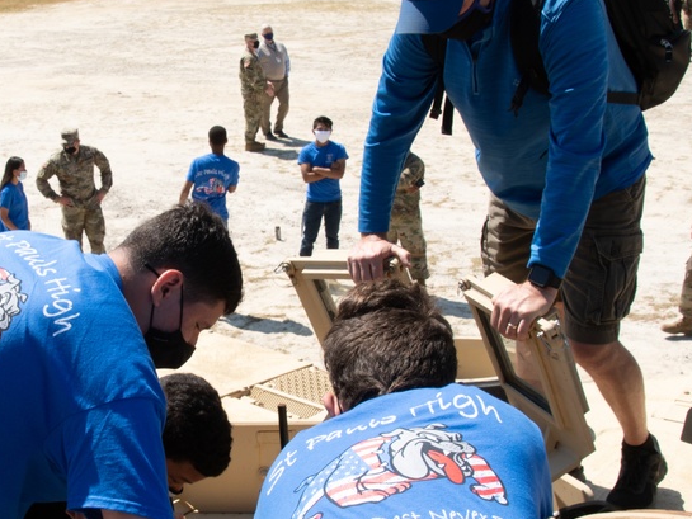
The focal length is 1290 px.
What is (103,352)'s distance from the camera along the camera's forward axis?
257 cm

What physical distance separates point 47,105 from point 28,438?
15.1 meters

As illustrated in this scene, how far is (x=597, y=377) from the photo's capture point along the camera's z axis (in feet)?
14.3

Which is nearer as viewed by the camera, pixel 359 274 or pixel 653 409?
pixel 359 274

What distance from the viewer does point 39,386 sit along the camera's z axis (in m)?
2.59

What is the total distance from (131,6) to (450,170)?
17.0 m

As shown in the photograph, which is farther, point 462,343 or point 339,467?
point 462,343

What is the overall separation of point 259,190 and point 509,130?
29.5 ft

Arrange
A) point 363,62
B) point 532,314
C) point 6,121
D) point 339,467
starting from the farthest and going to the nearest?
point 363,62
point 6,121
point 532,314
point 339,467

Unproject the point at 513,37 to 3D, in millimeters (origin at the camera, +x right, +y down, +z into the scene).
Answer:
(490, -649, 3768)

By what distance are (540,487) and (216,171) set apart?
7.87 m

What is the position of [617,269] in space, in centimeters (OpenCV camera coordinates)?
(91, 3, 425)

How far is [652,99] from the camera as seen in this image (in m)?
4.15

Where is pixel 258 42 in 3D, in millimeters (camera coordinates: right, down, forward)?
(-1035, -2577, 15508)

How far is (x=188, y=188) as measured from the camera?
10.00 metres

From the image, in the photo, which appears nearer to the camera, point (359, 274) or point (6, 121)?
point (359, 274)

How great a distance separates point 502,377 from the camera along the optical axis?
155 inches

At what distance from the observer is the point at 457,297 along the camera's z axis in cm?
960

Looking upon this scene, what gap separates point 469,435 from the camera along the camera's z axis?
7.35 ft

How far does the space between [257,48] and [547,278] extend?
12083 mm

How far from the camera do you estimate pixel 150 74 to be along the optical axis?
65.3ft

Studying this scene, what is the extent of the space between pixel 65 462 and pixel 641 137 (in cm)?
240

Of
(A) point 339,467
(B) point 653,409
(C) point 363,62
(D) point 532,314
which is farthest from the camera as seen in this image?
(C) point 363,62
